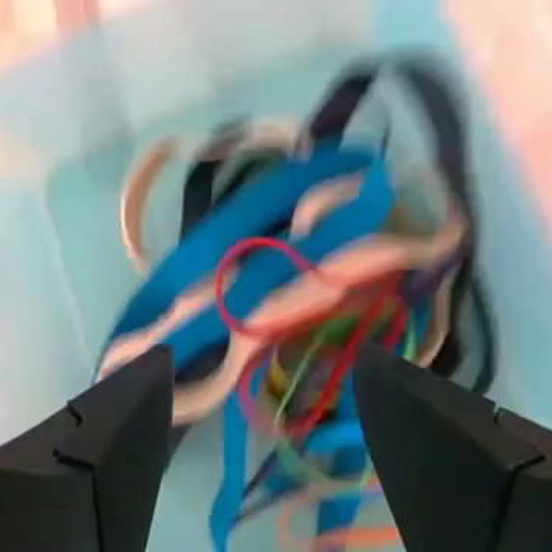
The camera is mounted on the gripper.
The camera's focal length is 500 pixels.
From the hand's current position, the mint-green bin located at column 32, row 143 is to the left.
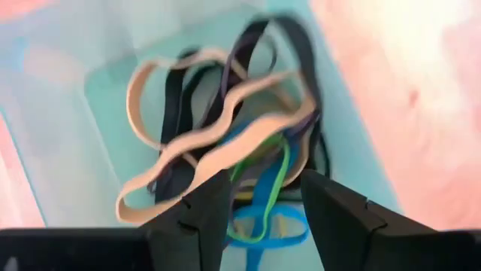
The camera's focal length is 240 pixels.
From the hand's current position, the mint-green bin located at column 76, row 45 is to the left.
